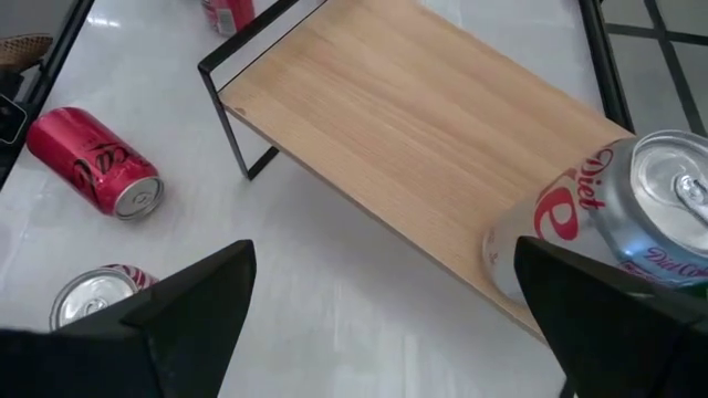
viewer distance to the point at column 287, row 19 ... 30.8 cm
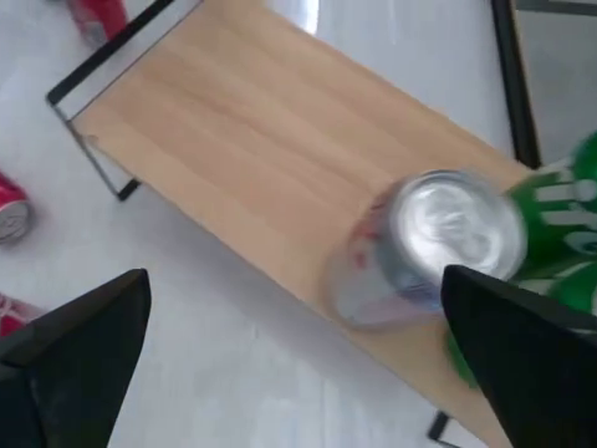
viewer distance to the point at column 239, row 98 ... 32.8 cm
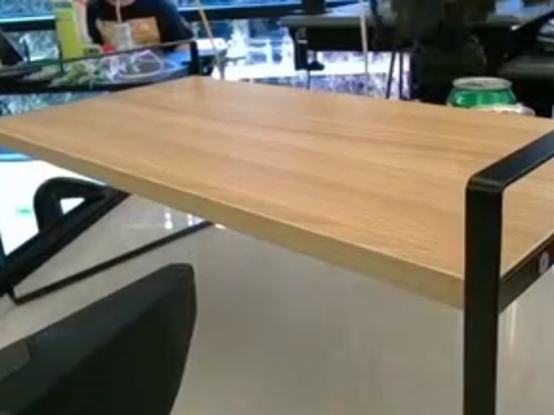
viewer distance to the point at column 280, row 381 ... 39.1 cm
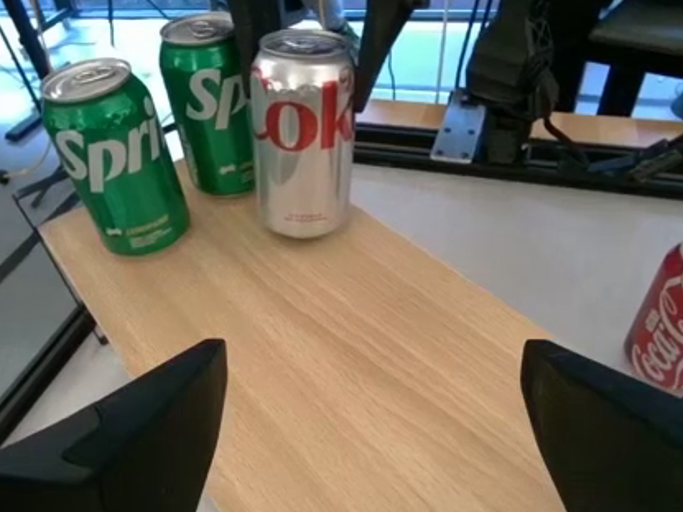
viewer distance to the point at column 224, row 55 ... 33.0 cm
